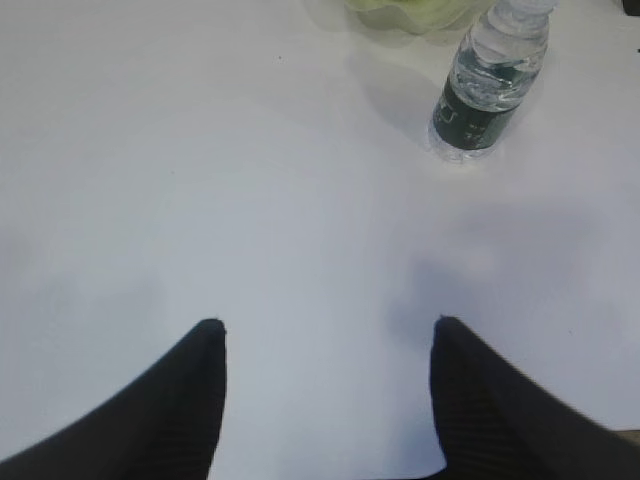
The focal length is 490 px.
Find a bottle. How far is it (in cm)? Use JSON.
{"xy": [496, 67], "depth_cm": 32.4}
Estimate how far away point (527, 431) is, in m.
0.073
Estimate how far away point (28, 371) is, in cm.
35.7
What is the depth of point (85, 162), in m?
0.420
